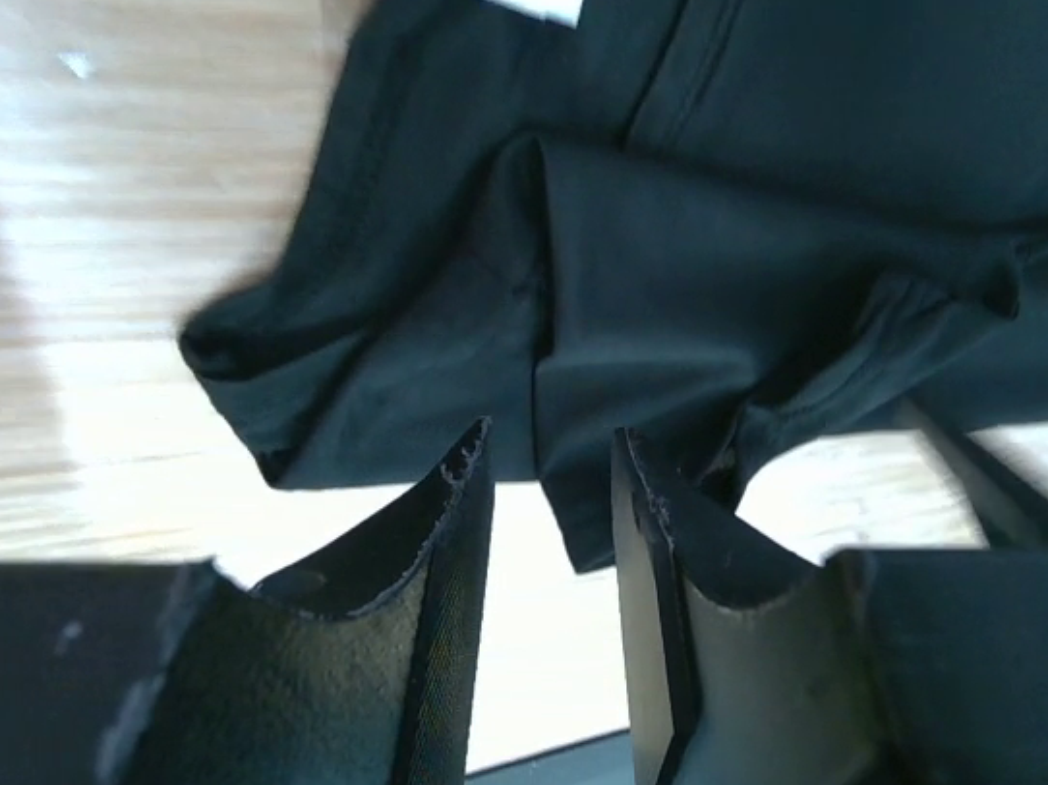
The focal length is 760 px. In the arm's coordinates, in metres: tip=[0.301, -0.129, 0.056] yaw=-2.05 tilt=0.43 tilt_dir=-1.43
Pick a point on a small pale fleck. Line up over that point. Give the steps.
Small pale fleck: at (76, 62)
Where the gripper would land: (508, 340)
Gap right in the image ≈ -0.068 m
Gap up in the image ≈ 0.066 m
Image right, in the arm's axes = (cos(yaw), sin(yaw)) = (cos(-2.05), sin(-2.05)) = (-0.461, -0.887)
Image up, in the arm's axes = (-sin(yaw), cos(yaw)) = (0.887, -0.461)
Move = gap right * image right + gap up * image up = -0.068 * (-0.461, -0.887) + 0.066 * (0.887, -0.461) = (0.090, 0.030) m
New position = tip + move = (0.301, -0.129) + (0.090, 0.030) = (0.391, -0.099) m
Length of the move = sqrt(0.090^2 + 0.030^2) = 0.095 m
Already lined up (within 0.02 m)? 0.095 >= 0.02, so no
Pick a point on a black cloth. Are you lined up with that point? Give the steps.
Black cloth: at (849, 111)
Where the gripper would land: (508, 340)
Gap right in the image ≈ 0.091 m
Gap up in the image ≈ 0.040 m
Image right, in the arm's axes = (cos(yaw), sin(yaw)) = (cos(-2.05), sin(-2.05)) = (-0.461, -0.887)
Image up, in the arm's axes = (-sin(yaw), cos(yaw)) = (0.887, -0.461)
Move = gap right * image right + gap up * image up = 0.091 * (-0.461, -0.887) + 0.040 * (0.887, -0.461) = (-0.006, -0.099) m
New position = tip + move = (0.301, -0.129) + (-0.006, -0.099) = (0.295, -0.228) m
Length of the move = sqrt((-0.006)^2 + (-0.099)^2) = 0.099 m
Lined up (within 0.02 m)? 0.099 >= 0.02, so no
